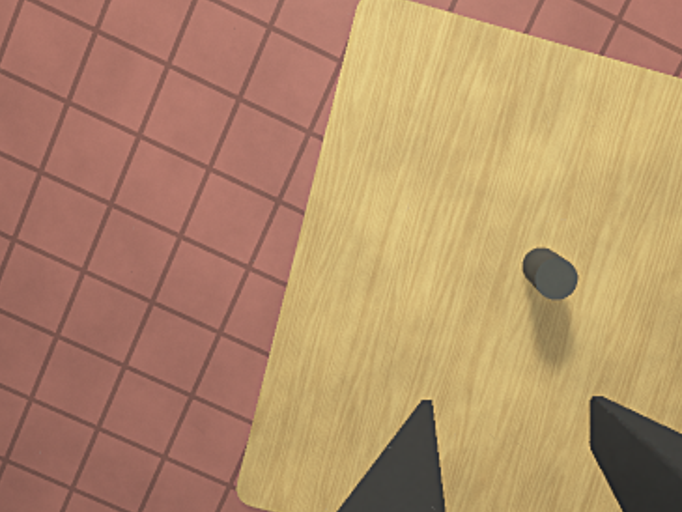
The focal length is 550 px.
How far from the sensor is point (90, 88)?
0.419 m

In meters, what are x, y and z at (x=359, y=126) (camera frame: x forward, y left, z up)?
(0.393, -0.014, 0.093)

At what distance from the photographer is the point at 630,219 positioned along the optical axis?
0.377 metres

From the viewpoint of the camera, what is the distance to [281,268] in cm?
42.2

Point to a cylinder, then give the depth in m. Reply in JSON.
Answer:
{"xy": [550, 273], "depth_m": 0.346}

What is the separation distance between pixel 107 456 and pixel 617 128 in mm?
457

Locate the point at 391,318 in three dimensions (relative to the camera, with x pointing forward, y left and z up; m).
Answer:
(0.413, -0.039, -0.046)

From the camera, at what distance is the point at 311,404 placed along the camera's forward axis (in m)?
0.433

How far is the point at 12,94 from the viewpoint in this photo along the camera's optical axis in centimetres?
42.7

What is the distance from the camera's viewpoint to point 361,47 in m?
0.384

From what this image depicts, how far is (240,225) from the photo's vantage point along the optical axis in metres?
0.420

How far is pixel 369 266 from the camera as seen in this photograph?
0.409 m
